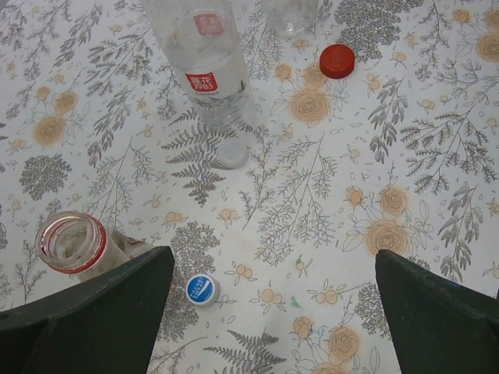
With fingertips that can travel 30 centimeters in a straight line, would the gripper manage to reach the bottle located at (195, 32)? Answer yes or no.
yes

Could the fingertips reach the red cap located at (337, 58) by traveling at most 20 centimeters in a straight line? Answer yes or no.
no

